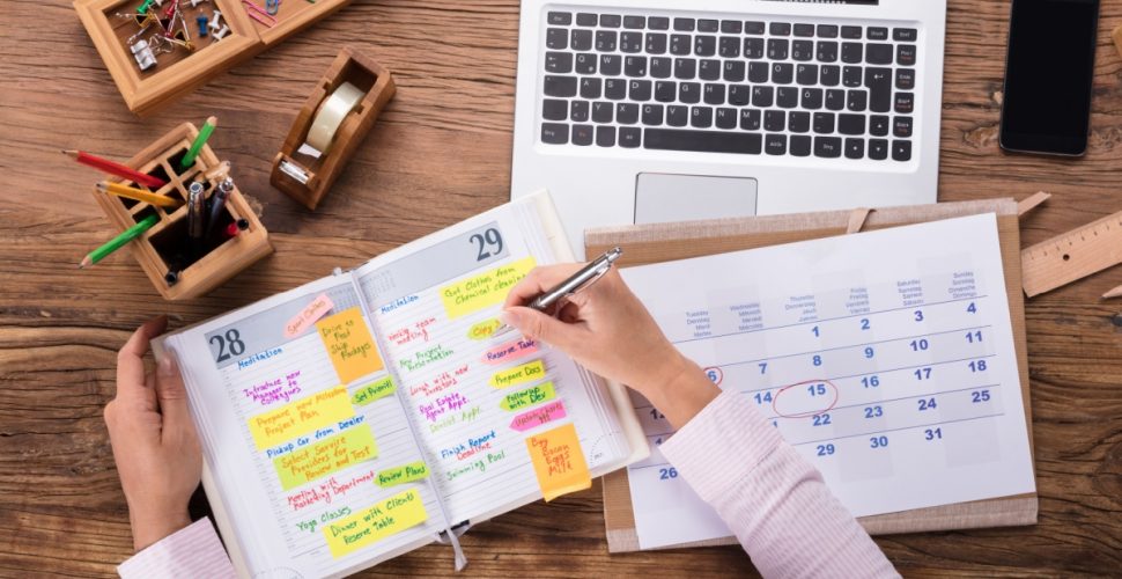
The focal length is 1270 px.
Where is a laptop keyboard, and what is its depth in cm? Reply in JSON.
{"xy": [728, 85], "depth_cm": 95.7}
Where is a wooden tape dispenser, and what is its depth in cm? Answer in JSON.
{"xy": [331, 126], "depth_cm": 91.3}
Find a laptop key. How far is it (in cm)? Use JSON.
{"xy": [702, 141], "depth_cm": 95.2}
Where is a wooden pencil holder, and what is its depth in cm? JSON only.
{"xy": [172, 222], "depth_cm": 86.5}
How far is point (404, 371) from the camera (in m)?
0.92
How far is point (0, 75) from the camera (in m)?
0.95
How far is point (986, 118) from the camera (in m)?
0.96
